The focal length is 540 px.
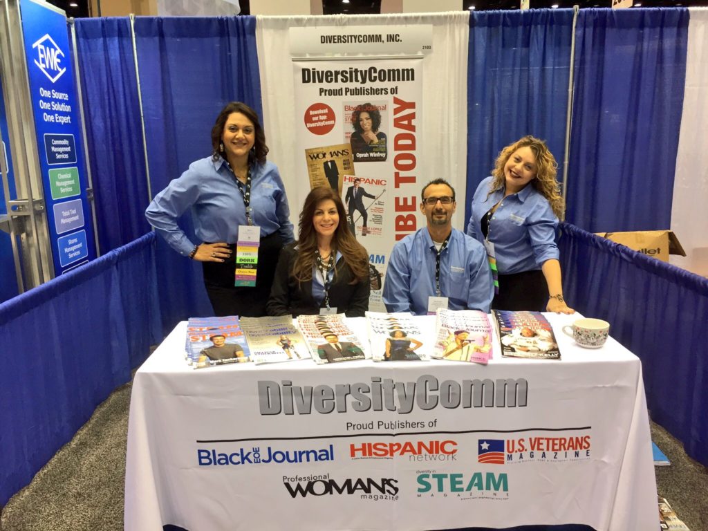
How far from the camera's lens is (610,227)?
13.0ft

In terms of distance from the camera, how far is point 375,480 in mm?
1711

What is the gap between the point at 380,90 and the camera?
3672 mm

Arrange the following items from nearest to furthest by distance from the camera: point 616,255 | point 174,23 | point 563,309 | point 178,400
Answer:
point 178,400
point 563,309
point 616,255
point 174,23

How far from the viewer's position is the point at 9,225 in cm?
288

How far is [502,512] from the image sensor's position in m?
1.74

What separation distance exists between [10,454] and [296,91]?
8.76 ft

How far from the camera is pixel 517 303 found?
107 inches

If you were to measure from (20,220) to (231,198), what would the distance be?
1.22 metres

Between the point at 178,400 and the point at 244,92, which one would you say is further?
the point at 244,92

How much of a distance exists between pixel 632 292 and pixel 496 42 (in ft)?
6.29

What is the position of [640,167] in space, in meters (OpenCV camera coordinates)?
(2.06, -0.70, 3.87)

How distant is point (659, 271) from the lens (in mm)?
2604

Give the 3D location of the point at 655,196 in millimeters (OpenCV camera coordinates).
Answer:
(2197, -501, 3908)

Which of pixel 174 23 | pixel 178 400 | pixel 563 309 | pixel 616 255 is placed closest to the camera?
pixel 178 400

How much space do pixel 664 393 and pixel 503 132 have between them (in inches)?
80.2

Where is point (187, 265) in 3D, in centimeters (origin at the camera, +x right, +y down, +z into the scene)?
(-121, 0, 389)

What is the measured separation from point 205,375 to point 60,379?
1.28 meters

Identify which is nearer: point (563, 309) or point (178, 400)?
point (178, 400)

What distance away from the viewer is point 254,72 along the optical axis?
12.1 ft

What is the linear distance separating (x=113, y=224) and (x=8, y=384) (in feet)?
6.32

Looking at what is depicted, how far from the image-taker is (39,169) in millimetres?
2863

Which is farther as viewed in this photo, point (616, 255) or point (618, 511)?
point (616, 255)
